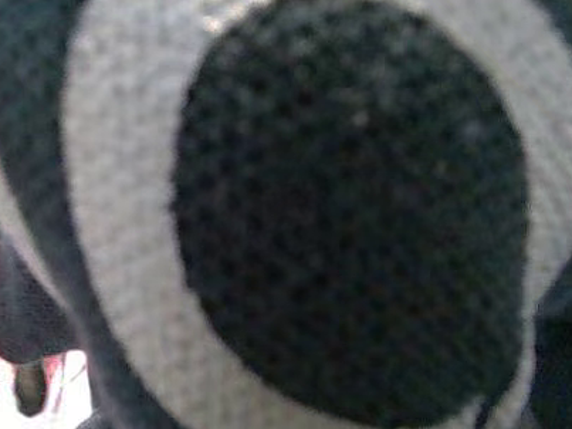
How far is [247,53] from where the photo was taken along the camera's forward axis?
0.180 ft

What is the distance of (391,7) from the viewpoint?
0.182ft

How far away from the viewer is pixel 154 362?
64 mm

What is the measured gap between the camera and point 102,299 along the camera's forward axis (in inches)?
2.44

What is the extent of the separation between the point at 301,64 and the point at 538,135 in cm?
2.6

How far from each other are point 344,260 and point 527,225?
21mm

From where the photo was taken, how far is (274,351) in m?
0.062

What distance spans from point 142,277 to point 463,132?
0.120 ft

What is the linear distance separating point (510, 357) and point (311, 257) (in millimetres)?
28

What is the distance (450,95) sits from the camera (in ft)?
0.190

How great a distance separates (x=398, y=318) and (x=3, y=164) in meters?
0.045

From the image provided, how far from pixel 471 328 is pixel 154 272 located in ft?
0.120

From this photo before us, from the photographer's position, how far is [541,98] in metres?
0.060

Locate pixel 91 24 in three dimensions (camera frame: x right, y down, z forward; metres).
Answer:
(-0.019, -0.018, 0.054)

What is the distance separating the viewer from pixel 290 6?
0.179 ft

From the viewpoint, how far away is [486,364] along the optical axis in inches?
2.68

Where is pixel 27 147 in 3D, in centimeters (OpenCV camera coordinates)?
(-2.6, -0.7, 5.6)

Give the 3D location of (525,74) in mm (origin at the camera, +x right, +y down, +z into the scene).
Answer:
(24, -14, 59)
